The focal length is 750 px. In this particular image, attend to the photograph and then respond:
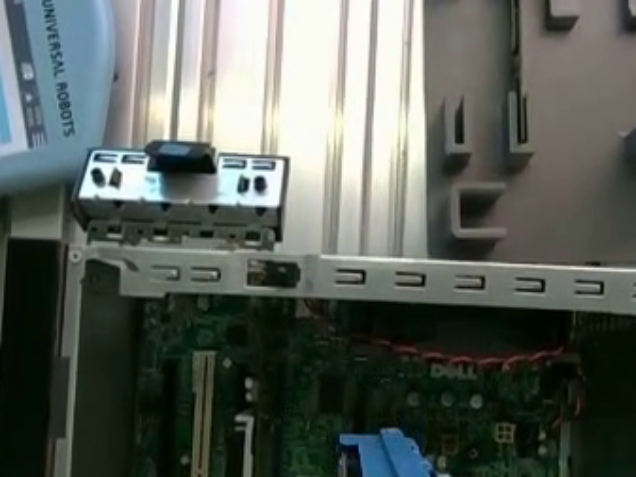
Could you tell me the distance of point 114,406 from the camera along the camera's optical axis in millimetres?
364

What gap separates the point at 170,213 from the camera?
1.069 feet

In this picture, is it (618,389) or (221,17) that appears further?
(221,17)

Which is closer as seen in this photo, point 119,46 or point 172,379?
point 172,379

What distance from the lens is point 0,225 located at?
46.3 cm

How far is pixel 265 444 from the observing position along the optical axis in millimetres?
366

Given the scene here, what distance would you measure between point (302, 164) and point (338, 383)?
13.4cm

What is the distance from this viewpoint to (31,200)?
1.512ft

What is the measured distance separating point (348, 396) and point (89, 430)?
15.7 centimetres

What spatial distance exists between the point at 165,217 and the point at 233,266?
63mm

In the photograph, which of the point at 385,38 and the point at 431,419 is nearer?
the point at 431,419

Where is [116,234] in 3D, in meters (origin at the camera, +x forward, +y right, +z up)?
(0.332, -0.087, 0.001)

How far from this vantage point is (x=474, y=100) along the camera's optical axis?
45.0 centimetres

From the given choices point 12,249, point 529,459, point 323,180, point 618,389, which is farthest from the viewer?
point 323,180

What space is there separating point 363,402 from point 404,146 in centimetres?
15.6

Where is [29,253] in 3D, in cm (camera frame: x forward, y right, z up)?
(28.2, -10.6, -0.6)

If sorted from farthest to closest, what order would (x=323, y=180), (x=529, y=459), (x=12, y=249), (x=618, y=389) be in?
1. (x=323, y=180)
2. (x=529, y=459)
3. (x=618, y=389)
4. (x=12, y=249)

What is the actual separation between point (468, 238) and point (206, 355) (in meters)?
0.160

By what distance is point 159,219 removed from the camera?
1.080 feet

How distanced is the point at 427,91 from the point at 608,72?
0.358 ft

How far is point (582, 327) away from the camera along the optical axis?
16.13 inches

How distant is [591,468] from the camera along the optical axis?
38.4cm

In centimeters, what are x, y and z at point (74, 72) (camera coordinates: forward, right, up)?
(43.4, -13.5, 9.1)
